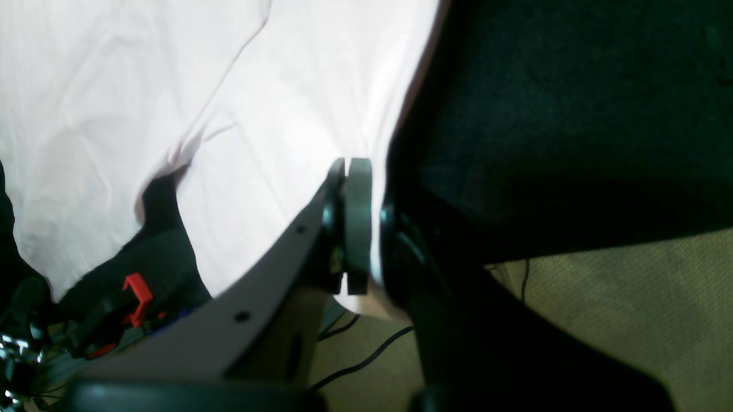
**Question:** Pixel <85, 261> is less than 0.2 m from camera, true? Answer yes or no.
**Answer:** No.

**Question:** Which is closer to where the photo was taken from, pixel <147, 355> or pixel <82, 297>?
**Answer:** pixel <147, 355>

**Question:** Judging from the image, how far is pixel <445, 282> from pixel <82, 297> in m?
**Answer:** 0.431

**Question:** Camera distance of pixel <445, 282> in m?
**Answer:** 0.067

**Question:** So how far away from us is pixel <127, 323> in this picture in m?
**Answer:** 0.270

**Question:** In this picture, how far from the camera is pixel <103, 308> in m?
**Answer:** 0.249

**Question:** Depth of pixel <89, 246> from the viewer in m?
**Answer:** 0.283

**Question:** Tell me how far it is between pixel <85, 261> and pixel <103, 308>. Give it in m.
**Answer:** 0.083

